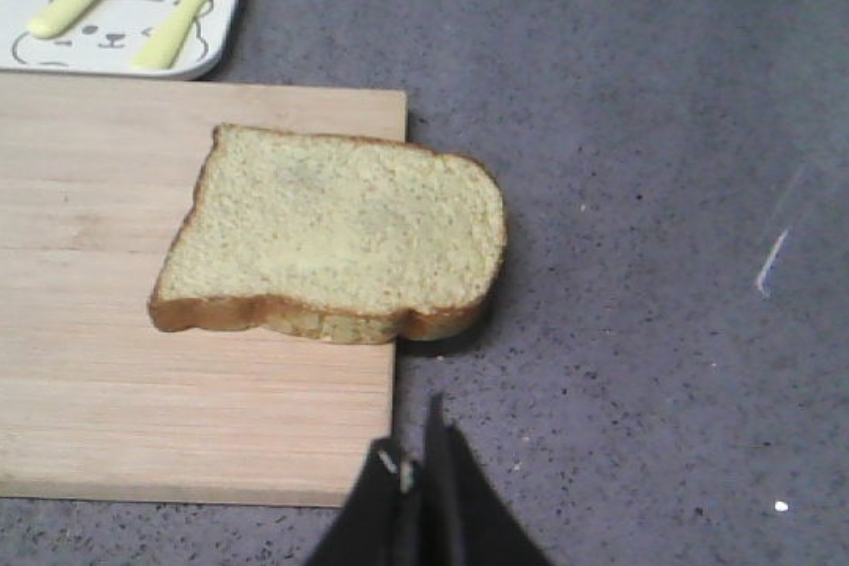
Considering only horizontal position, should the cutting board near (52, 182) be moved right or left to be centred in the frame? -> right
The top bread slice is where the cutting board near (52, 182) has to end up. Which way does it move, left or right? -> right
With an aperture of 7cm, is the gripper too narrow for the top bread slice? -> yes
